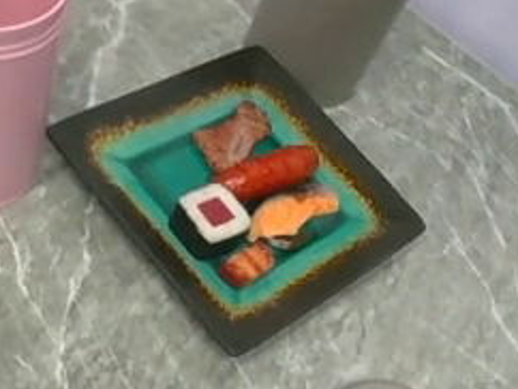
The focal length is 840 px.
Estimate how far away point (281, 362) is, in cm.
56.3
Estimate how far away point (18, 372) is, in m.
0.50
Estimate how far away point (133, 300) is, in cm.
55.0
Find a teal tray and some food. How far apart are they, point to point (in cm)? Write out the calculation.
Teal tray: pixel (133, 152), depth ≈ 59.7 cm
Food: pixel (281, 169), depth ≈ 59.9 cm
Difference in the image plane ≈ 10.6 cm
Depth difference = 59.9 - 59.7 = 0.2 cm
Total distance = √(difference in the image plane² + depth difference²) = √(10.6² + 0.2²) = 10.6 cm
